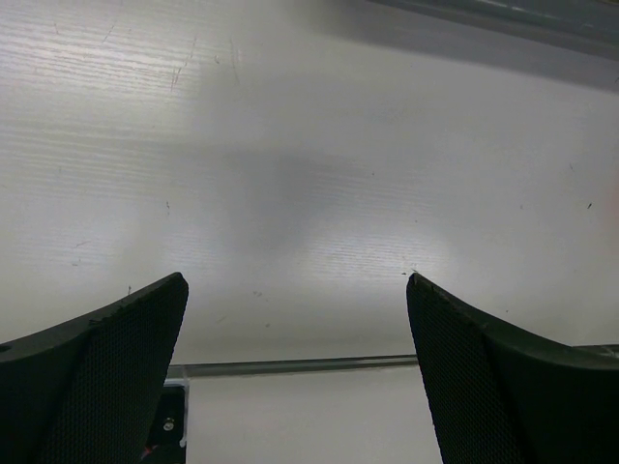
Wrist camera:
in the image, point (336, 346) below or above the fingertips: below
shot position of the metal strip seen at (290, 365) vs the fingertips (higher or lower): lower
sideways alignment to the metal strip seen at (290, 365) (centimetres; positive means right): -1.6
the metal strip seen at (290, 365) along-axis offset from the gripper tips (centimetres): 7.4
